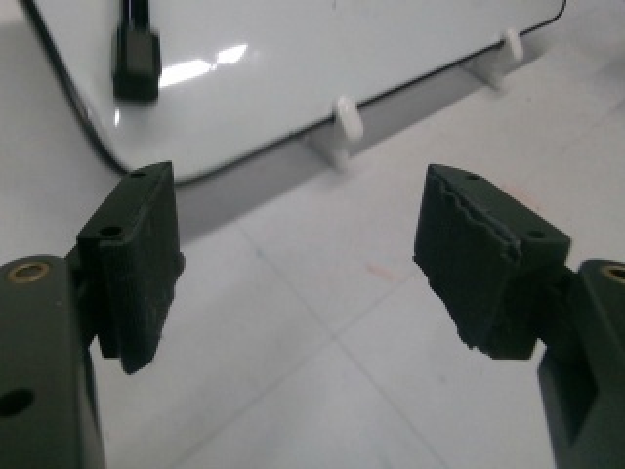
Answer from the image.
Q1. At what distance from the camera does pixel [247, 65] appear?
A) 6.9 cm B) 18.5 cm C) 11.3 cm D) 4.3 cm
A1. B

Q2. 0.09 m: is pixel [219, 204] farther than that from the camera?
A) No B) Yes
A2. B

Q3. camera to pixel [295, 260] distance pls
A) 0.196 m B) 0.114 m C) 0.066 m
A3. A

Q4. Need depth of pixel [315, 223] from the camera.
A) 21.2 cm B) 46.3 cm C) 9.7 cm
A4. A

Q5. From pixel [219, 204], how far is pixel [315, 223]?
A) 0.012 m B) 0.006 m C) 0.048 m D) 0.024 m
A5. C

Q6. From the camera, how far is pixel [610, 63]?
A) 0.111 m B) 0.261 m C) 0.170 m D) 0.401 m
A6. D

